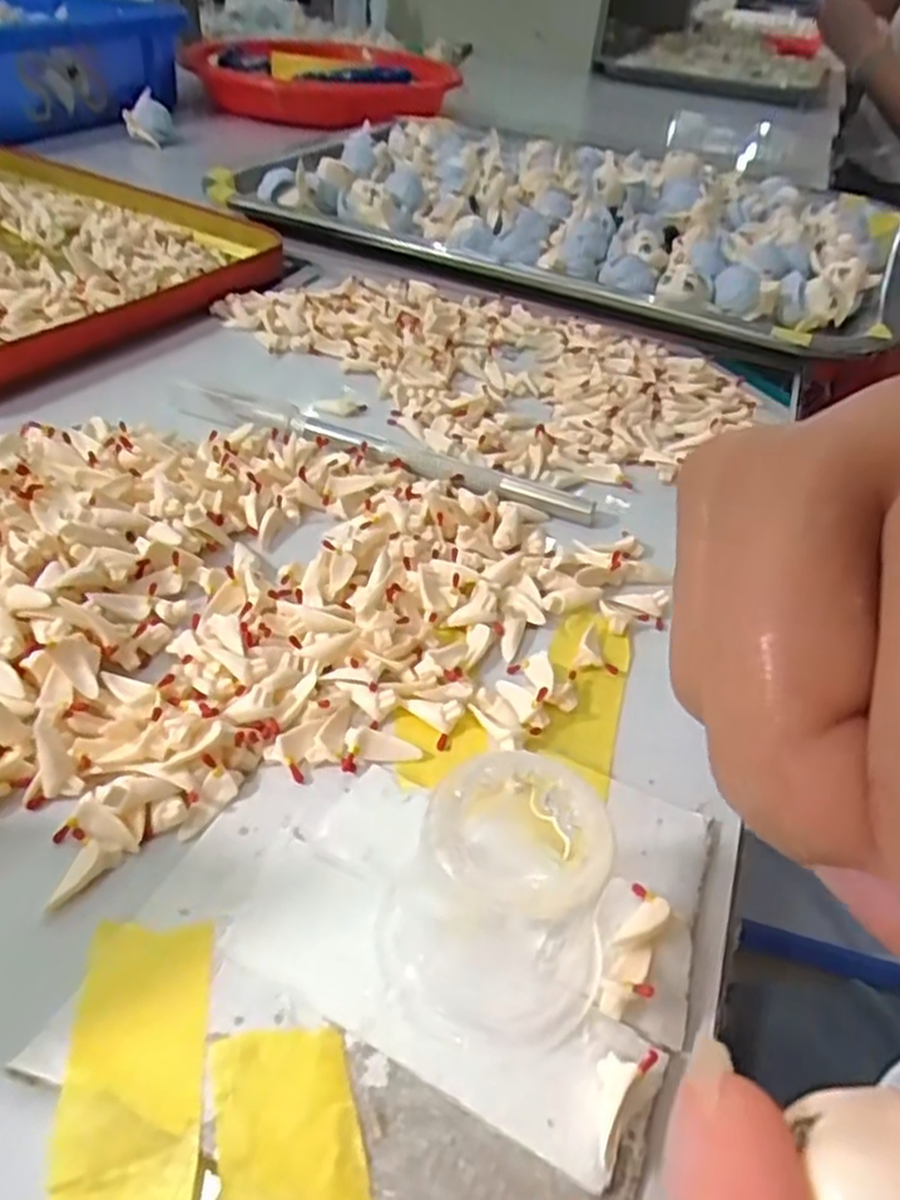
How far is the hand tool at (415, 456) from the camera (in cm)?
25.5
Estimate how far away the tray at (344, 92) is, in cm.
64.9
